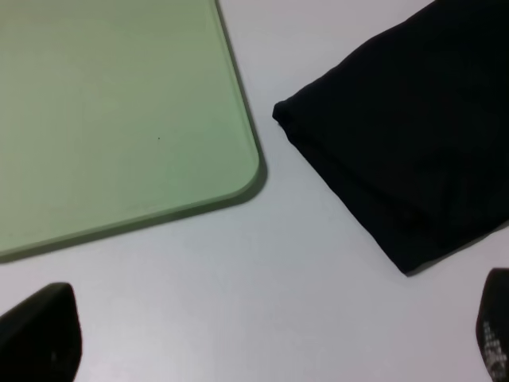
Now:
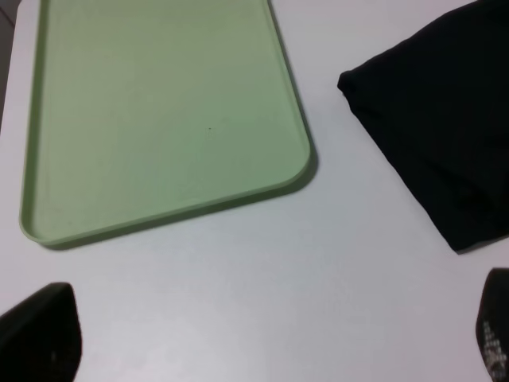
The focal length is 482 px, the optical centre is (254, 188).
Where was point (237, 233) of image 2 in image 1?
[186, 244]
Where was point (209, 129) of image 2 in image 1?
[158, 139]
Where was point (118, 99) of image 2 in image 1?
[64, 107]
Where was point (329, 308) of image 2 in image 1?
[277, 318]
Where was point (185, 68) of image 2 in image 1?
[135, 77]
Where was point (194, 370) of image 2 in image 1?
out of view
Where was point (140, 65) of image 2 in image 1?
[88, 73]
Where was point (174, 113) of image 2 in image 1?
[123, 122]
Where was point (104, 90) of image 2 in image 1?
[49, 97]
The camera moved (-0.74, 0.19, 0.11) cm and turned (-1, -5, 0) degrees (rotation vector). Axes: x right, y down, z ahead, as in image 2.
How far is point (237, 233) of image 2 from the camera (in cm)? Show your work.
In image 1: (186, 244)
Lens distortion: small
Corrected for the turn = (186, 244) rotated by (1, 5, 0) degrees = (229, 235)
Disparity in x = 229 - 237 = -8 px, too small to triangulate
Depth by eye ~ 40.0 cm
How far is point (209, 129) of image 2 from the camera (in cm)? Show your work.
In image 1: (158, 139)
Lens distortion: small
Corrected for the turn = (158, 139) rotated by (1, 5, 0) degrees = (201, 131)
Disparity in x = 201 - 209 = -8 px, too small to triangulate
Depth by eye ~ 45.6 cm
